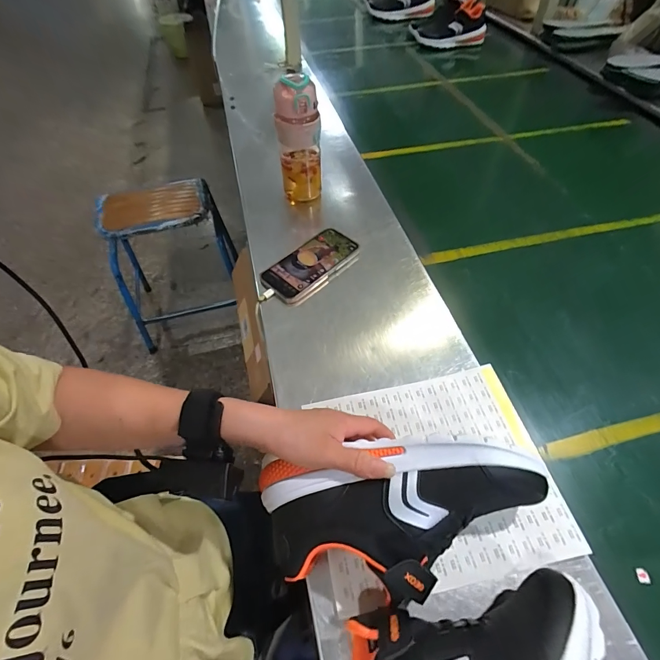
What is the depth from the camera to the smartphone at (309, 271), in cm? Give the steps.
Edges: (273, 293), (351, 239)
Real size across the view ≈ 15.4 cm
Size in pixels = √((351 − 273)² + (293 − 239)²) = 95 px
Focal length ≈ 360 px
Depth = focal length × real size / size in pixels = 360 × 15.4 / 95 = 58.4 cm
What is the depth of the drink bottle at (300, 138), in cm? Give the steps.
Edges: (291, 73), (309, 202)
Real size across the view ≈ 23.4 cm
Size in pixels = √((309 − 291)² + (202 − 73)²) = 130 px
Depth = focal length × real size / size in pixels = 360 × 23.4 / 130 = 64.8 cm
